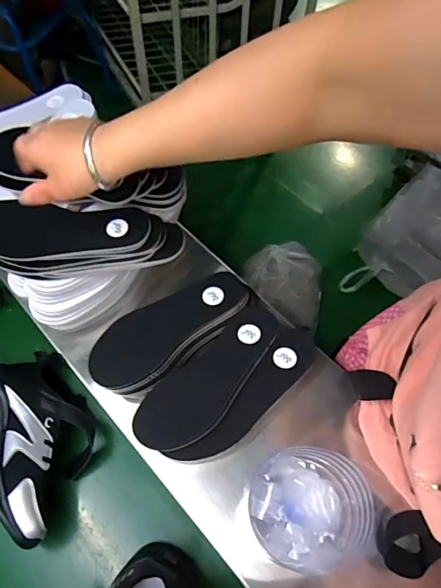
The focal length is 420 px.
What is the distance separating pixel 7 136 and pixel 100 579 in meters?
0.530

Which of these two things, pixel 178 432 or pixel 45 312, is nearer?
pixel 178 432

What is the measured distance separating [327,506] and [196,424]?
151 mm

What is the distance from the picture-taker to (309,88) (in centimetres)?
32.2

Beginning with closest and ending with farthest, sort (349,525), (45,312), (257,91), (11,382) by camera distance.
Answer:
(257,91) → (349,525) → (11,382) → (45,312)

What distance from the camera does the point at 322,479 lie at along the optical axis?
412 mm

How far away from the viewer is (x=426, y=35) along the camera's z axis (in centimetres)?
24.2

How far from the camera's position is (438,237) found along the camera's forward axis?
116.2 cm

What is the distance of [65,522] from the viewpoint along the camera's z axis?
1.369 feet

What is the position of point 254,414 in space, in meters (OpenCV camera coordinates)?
(0.034, 0.124, 0.422)

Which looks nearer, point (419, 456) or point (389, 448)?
point (419, 456)

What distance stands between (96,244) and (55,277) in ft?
0.205

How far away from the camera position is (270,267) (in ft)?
4.207

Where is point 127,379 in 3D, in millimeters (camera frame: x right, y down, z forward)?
(-101, 94, 439)

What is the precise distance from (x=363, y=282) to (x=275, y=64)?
112.4 cm

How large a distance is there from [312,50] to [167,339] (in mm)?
280

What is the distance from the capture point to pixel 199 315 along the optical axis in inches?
18.77

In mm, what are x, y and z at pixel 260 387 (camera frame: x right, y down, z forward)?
(41, 100, 435)

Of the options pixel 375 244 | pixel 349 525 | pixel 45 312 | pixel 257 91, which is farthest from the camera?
pixel 375 244

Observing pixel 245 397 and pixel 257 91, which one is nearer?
pixel 257 91

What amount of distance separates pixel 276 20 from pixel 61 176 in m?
1.529

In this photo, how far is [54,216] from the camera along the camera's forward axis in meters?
0.472

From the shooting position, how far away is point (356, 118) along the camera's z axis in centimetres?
31.0
